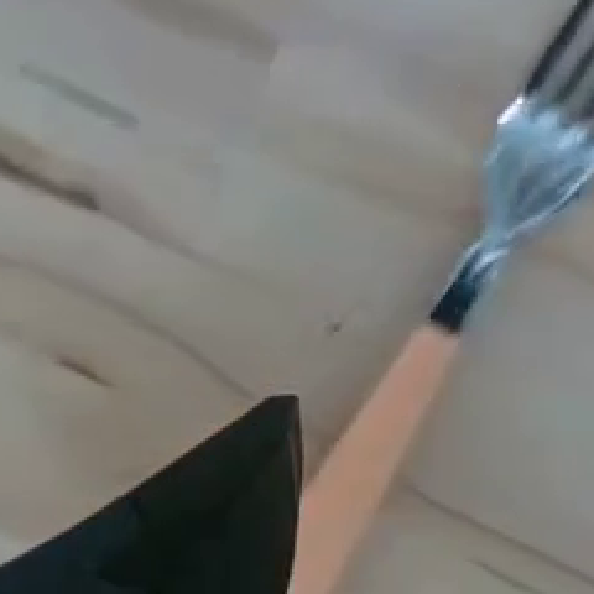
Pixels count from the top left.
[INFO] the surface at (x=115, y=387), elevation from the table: 0.0 cm
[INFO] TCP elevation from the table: 7.6 cm
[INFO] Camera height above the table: 18.1 cm
